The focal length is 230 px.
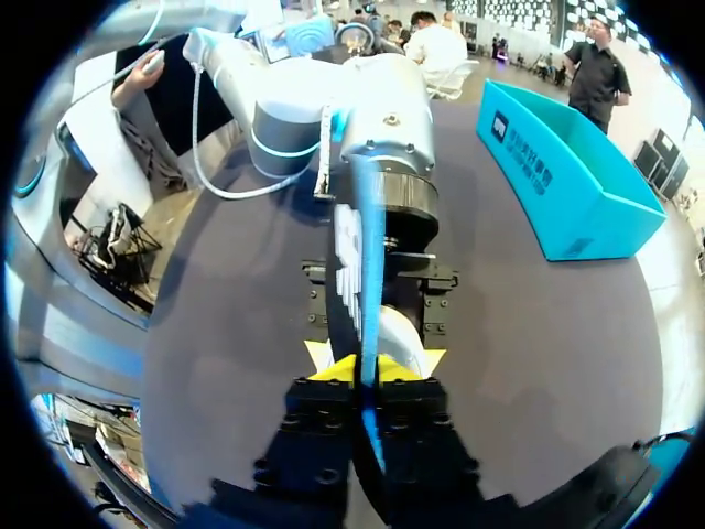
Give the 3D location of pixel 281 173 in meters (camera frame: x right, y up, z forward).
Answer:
(-0.123, 0.139, 0.294)

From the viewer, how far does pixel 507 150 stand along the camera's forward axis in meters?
0.320

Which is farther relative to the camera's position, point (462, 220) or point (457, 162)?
point (457, 162)

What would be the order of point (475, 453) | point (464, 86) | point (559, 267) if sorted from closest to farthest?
point (475, 453)
point (559, 267)
point (464, 86)

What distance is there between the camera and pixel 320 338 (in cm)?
18.0

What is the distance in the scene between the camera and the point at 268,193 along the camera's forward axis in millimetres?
370

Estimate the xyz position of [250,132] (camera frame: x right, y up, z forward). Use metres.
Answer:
(-0.157, 0.185, 0.241)

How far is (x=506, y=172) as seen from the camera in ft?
1.123

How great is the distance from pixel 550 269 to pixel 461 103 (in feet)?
1.941

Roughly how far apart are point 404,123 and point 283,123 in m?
0.124

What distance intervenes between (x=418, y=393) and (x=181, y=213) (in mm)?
2445

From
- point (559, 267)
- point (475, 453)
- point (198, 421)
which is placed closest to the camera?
point (475, 453)

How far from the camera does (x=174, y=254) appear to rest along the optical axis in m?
0.329

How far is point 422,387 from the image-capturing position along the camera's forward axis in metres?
0.081

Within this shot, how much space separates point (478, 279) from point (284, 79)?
1.036ft

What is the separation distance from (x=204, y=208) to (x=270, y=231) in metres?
0.212

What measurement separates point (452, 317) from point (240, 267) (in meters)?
0.286

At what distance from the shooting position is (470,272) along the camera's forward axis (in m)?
0.265

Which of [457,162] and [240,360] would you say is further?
[457,162]

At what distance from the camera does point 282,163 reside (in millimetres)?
268

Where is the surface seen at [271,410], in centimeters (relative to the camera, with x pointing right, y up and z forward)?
(-10.4, -15.1, 20.2)

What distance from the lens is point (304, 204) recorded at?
1.129ft

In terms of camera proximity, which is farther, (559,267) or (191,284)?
(191,284)
